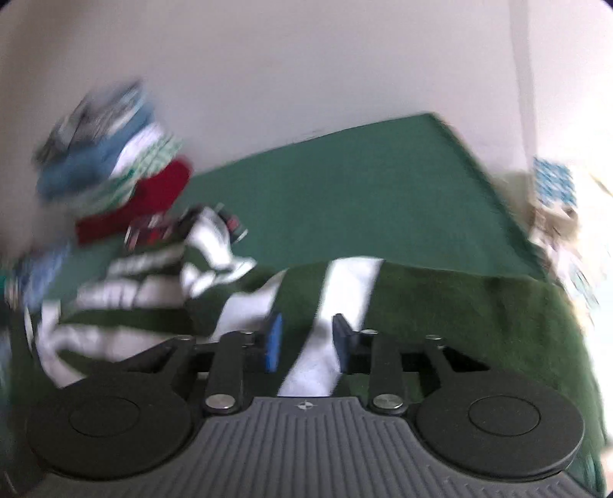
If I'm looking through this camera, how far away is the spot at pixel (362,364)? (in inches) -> 3.8
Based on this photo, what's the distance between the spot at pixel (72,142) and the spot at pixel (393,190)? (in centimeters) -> 42.4
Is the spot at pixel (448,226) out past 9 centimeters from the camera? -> Yep
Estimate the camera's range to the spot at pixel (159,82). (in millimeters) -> 367
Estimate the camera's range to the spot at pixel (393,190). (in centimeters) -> 27.7
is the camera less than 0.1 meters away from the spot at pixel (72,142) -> Nope
